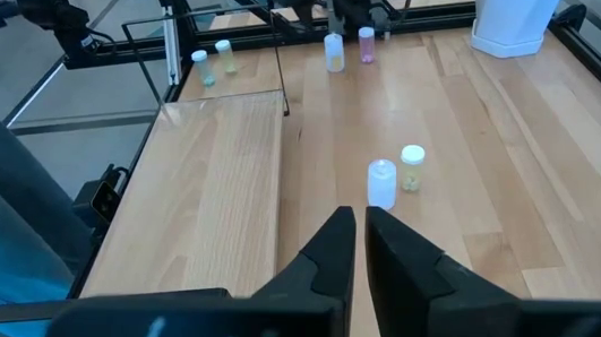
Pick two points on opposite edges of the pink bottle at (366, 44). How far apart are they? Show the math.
Physical span ≈ 6.3 cm
Edges: (366, 27), (366, 62)
Apparent span = 62 − 27 = 35 px
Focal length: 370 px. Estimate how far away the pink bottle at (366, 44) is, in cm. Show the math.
Depth = focal length × physical span / apparent span = 370 × 6.3 / 35 = 66.6 cm
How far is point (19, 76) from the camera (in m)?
2.677
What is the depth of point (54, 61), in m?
2.776
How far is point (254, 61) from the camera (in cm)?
74.7
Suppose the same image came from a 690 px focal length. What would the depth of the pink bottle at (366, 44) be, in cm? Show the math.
Depth = focal length × physical span / apparent span = 690 × 6.3 / 35 = 124.2 cm
